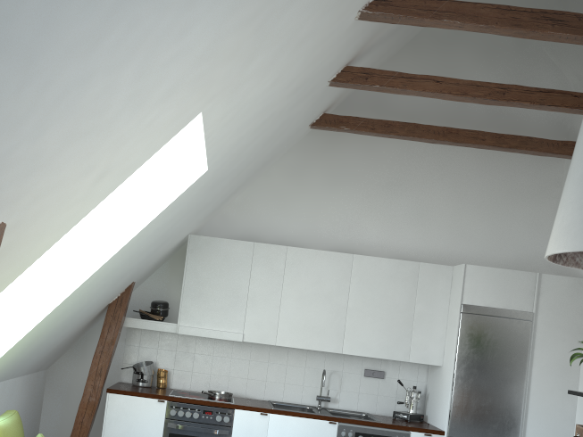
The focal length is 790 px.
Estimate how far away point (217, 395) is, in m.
7.181
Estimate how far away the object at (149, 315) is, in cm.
741.3
